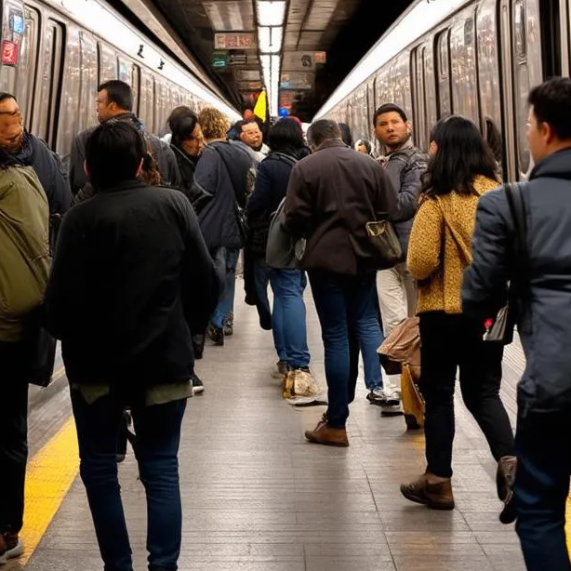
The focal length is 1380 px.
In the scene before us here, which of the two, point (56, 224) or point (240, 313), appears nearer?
point (56, 224)

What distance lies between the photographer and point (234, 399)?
29.0 ft

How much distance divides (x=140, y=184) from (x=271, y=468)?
2640mm

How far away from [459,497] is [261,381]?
3.25 metres

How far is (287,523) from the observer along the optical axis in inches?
234

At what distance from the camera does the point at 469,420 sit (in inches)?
326

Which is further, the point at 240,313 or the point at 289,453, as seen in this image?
the point at 240,313

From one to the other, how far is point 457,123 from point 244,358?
16.7 ft

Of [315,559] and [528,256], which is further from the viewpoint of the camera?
[315,559]

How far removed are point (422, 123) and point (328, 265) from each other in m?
7.04

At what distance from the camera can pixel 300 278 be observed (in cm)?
905

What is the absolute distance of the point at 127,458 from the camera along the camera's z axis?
24.1 ft

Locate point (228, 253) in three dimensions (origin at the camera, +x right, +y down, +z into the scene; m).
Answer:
(-0.42, -0.24, 10.08)

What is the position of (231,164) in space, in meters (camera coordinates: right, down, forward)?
(-0.38, -0.84, 9.53)

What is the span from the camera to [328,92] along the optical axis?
4722 cm

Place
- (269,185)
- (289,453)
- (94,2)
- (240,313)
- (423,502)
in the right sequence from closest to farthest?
1. (423,502)
2. (289,453)
3. (269,185)
4. (94,2)
5. (240,313)

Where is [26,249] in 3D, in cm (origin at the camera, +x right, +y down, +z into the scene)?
(-97, -13, 514)

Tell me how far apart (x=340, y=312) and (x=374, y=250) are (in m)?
0.37

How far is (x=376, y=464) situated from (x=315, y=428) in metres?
0.77

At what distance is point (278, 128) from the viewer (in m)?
8.78

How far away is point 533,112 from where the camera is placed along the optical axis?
4104mm

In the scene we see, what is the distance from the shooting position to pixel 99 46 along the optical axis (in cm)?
1228

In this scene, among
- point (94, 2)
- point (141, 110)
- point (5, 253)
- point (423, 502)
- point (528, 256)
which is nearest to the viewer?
point (528, 256)
